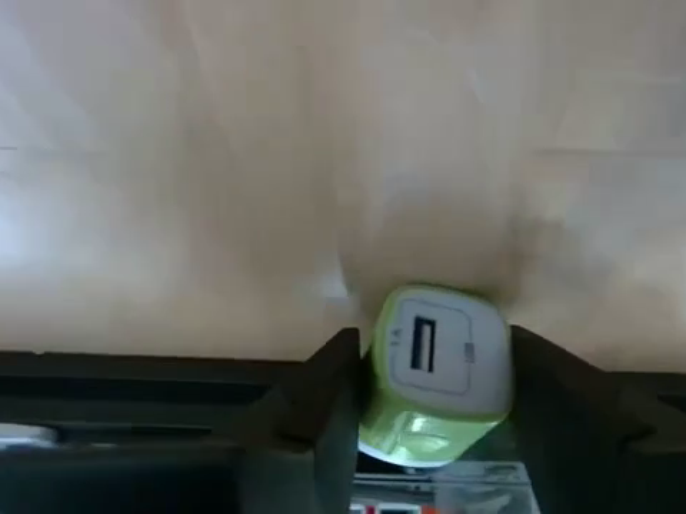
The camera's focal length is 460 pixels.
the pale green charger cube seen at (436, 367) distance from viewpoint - 0.092 m
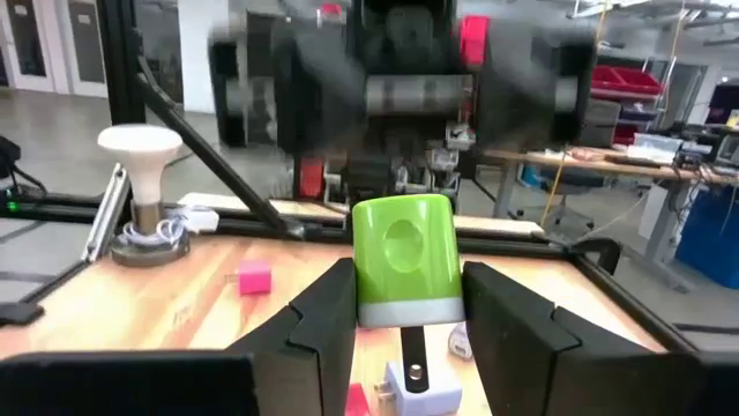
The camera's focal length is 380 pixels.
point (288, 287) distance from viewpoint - 0.485 m
